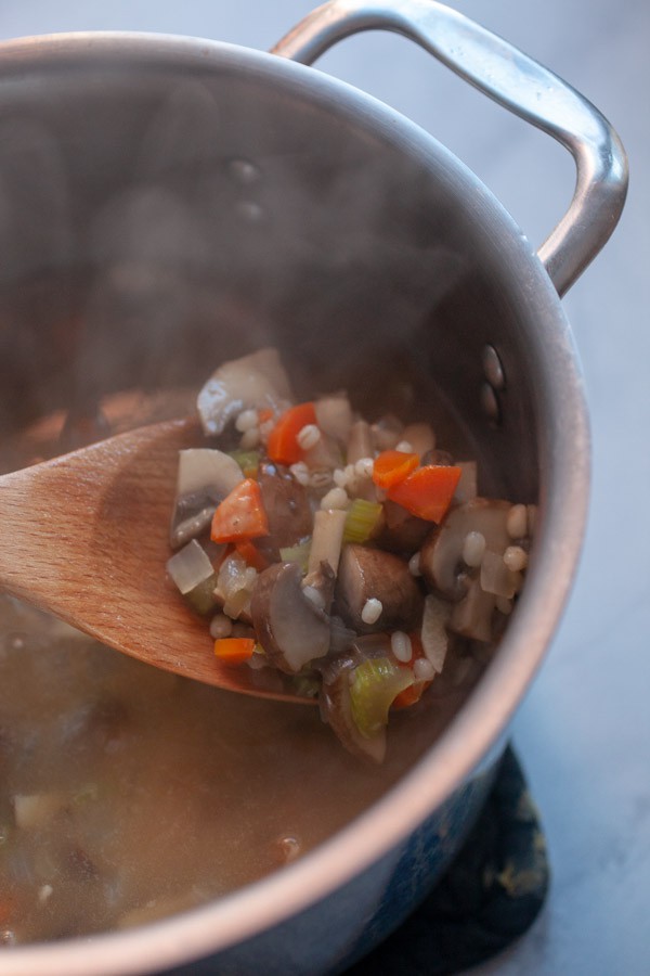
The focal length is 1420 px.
Looking at the mushroom slice located at x=287, y=619, how wide is it? -> 15 mm
Estimate the physical length of the celery piece located at x=376, y=692 from the picture. -> 18 mm
Between the diced carrot located at x=427, y=491 and the celery piece located at x=376, y=692, what's the distance? -> 49 mm
The celery piece located at x=376, y=692 — depth? -> 320 mm
The diced carrot located at x=427, y=491: how wide? -> 13 mm
